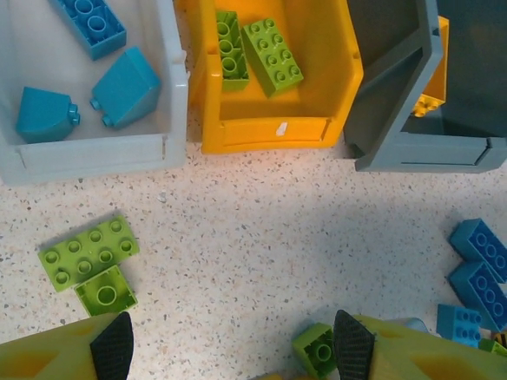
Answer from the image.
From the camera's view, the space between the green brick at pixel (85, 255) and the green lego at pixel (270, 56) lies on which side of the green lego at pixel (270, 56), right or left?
left
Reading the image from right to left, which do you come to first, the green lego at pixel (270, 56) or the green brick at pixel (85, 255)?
the green lego
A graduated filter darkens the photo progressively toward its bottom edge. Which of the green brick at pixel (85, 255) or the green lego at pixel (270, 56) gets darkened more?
the green brick
